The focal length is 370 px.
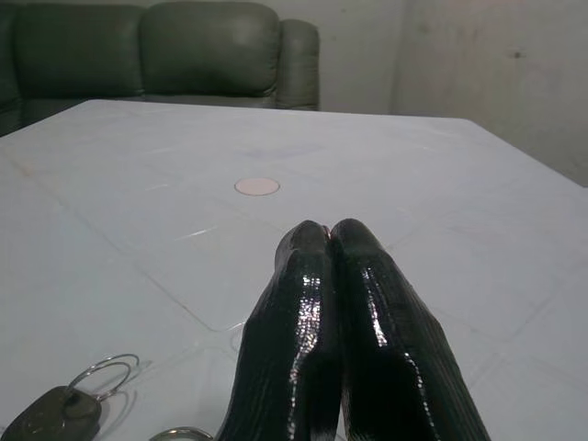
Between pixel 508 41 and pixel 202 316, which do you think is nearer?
pixel 202 316

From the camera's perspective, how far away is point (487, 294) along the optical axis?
0.846 ft

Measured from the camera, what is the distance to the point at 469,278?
0.272 m

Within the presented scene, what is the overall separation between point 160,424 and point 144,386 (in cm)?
2.5

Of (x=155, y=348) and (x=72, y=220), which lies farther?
(x=72, y=220)

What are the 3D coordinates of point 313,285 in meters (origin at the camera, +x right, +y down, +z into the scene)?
(0.004, 0.013, 0.068)

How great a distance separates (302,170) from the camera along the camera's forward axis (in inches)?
18.17

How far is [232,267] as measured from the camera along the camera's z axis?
0.279m

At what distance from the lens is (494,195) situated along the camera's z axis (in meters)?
0.417

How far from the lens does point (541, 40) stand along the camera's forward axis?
765mm

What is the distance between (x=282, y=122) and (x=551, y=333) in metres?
0.681

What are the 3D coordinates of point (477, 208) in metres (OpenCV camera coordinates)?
(0.190, -0.008, 0.384)

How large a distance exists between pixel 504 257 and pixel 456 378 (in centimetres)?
27.8

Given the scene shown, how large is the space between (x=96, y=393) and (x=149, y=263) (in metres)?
0.112

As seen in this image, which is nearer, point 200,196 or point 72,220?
point 72,220

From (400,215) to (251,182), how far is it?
167mm

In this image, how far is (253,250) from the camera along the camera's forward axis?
11.85 inches

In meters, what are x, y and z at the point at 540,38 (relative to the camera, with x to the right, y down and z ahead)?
(0.509, -0.364, 0.765)

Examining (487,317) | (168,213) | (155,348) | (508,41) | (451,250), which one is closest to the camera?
(155,348)

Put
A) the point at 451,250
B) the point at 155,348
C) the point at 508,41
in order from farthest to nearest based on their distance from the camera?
1. the point at 508,41
2. the point at 451,250
3. the point at 155,348

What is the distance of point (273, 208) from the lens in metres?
0.369

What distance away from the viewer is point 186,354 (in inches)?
8.09

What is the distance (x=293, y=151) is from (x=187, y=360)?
0.378m
